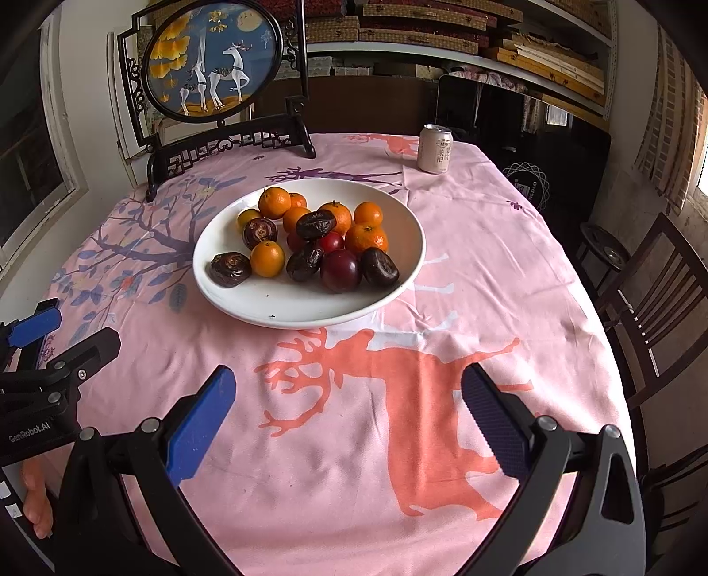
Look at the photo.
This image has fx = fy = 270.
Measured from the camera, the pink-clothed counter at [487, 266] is 0.293 metres away.
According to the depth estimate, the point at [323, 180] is 0.372 metres from the camera.
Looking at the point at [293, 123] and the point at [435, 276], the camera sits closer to the point at [435, 276].
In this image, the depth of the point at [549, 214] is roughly 1.081 metres.
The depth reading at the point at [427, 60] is 0.896 metres.
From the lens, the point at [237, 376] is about 0.209 metres away.
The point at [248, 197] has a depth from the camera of 0.344 metres.
